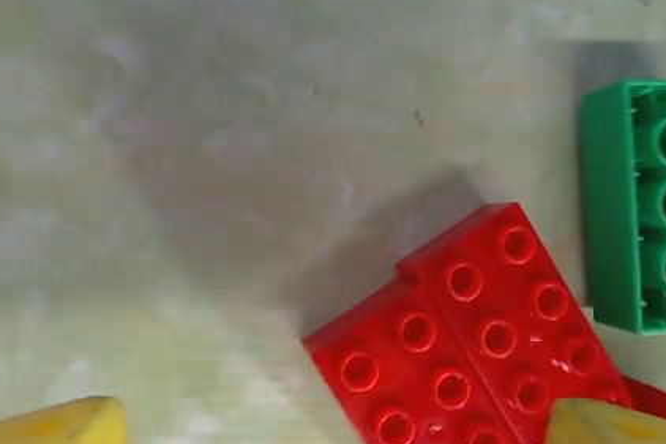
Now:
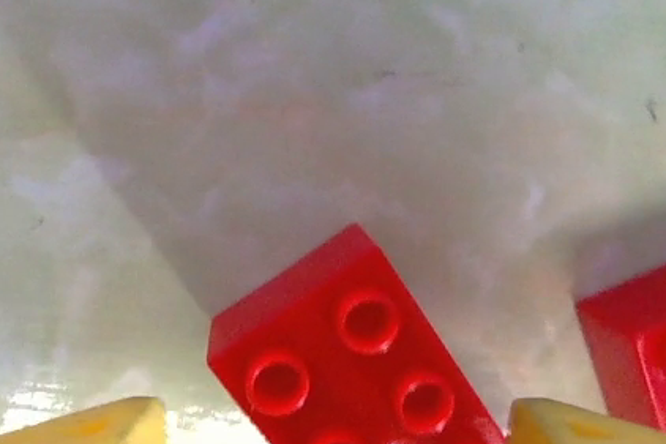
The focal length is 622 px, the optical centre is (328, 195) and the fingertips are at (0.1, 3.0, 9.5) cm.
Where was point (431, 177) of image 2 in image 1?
[270, 190]
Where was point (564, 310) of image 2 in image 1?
[389, 269]
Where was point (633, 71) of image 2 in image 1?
[398, 95]
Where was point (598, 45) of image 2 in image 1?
[370, 82]
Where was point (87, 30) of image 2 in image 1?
[16, 128]
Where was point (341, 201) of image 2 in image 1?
[208, 215]
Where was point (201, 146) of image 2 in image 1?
[105, 192]
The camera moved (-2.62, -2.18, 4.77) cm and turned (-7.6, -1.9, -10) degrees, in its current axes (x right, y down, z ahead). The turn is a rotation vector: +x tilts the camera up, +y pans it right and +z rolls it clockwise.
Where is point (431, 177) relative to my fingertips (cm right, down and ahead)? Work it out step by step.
Match in image 1: (270, 190)
Lens distortion: small
Without the rotation = (270, 190) rotated by (7.6, 1.9, 10) degrees = (299, 99)
Shift in x = 299 - 431 = -132 px
Pixels from centre = 299 - 328 = -29 px
Depth = (focal length · move right - pixels from centre · move ahead) / shift = (622 · (-2.62) - (-29) · 4.77) / (-132) = (-1629.64 - (-138.33)) / (-132) = -1491.31 / (-132) = 11.3 cm
Right of the camera = (x - centre x) · depth / focal length = (431 - 328) · 11.3 / 622 = 1.9 cm
Down from the camera = (y - centre y) · depth / focal length = (177 - 195) · 11.3 / 622 = -0.3 cm
Offset = (right, down, depth) - fingertips = (1.9, -0.3, 11.3) - (0.1, 3.0, 9.5) = (1.8, -3.3, 1.8) cm
Would the fingertips close on that exact spot? no
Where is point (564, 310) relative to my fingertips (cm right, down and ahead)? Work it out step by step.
Match in image 1: (389, 269)
Lens distortion: small
Without the rotation = (389, 269) rotated by (7.6, 1.9, 10) degrees = (403, 198)
Shift in x = 403 - 564 = -161 px
Pixels from centre = 403 - 328 = 75 px
Depth = (focal length · move right - pixels from centre · move ahead) / shift = (622 · (-2.62) - 75 · 4.77) / (-161) = (-1629.64 - 357.75) / (-161) = -1987.39 / (-161) = 12.3 cm
Right of the camera = (x - centre x) · depth / focal length = (564 - 328) · 12.3 / 622 = 4.7 cm
Down from the camera = (y - centre y) · depth / focal length = (310 - 195) · 12.3 / 622 = 2.3 cm
Offset = (right, down, depth) - fingertips = (4.7, 2.3, 12.3) - (0.1, 3.0, 9.5) = (4.6, -0.7, 2.8) cm
Would the fingertips close on that exact spot? no
